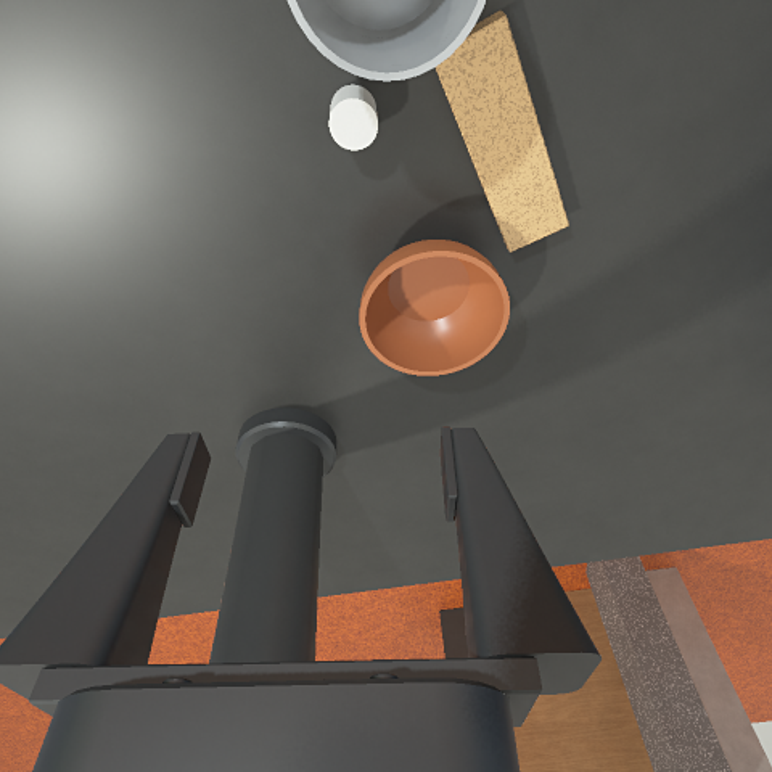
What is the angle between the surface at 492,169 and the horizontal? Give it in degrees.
0
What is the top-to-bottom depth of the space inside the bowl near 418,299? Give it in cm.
3.9
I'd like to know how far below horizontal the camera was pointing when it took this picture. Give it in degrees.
48
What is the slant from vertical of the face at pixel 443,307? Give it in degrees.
89
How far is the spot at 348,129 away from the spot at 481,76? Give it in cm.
7.8
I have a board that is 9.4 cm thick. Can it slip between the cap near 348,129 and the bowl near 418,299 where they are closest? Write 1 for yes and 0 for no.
0
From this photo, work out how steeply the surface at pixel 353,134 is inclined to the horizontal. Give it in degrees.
0
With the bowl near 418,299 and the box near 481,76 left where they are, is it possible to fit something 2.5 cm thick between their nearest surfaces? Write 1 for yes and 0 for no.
0
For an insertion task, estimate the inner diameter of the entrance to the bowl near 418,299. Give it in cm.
9.3
